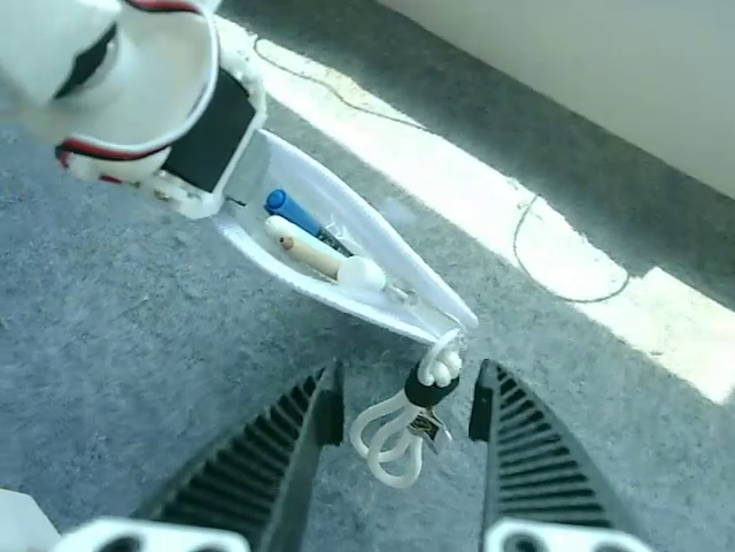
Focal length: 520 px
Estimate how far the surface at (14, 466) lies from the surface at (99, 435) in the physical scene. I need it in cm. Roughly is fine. Going straight from the surface at (99, 435) to the surface at (14, 466) covers 5 centimetres.
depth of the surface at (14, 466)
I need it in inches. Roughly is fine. The estimated depth of the surface at (14, 466) from the camera is 12 inches.
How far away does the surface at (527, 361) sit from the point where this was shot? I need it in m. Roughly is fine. Looking through the camera, the surface at (527, 361) is about 0.37 metres away.
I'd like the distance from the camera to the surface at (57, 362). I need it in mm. The surface at (57, 362) is at a depth of 347 millimetres.
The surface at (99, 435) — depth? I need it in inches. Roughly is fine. Looking through the camera, the surface at (99, 435) is about 13 inches away.
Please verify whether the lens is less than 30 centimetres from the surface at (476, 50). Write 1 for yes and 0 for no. 0
